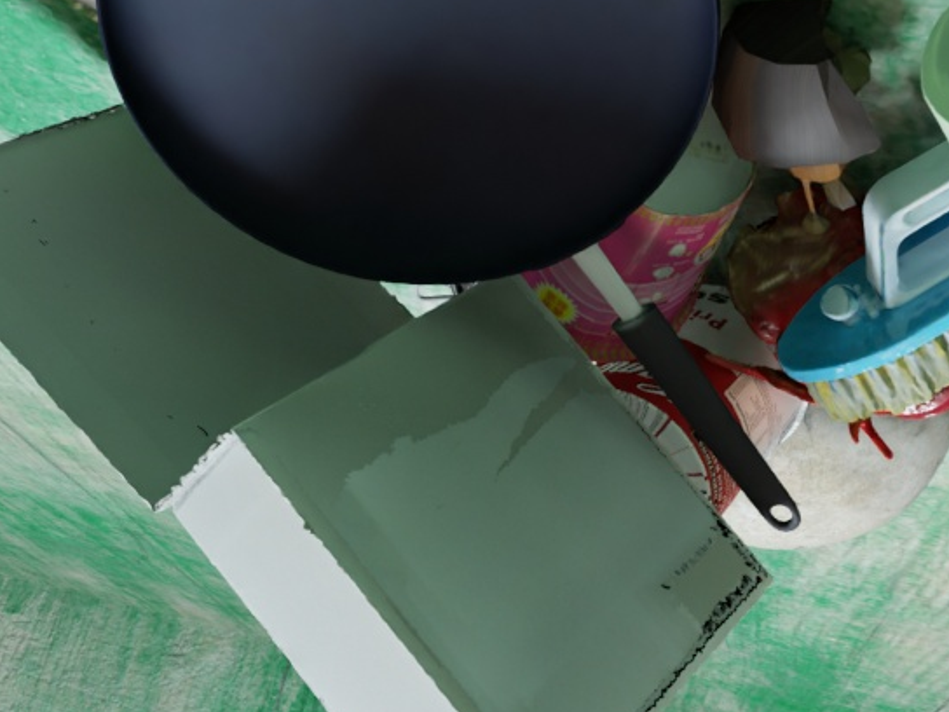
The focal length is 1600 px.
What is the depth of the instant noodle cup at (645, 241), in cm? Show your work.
Endpoints: (567, 331), (752, 164)
Physical size: about 9.9 cm
Apparent size = sqrt((752 - 567)^2 + (331 - 164)^2) = 249 px
Distance from the camera = focal length * physical size / apparent size = 1600 * 9.9 / 249 = 63.6 cm
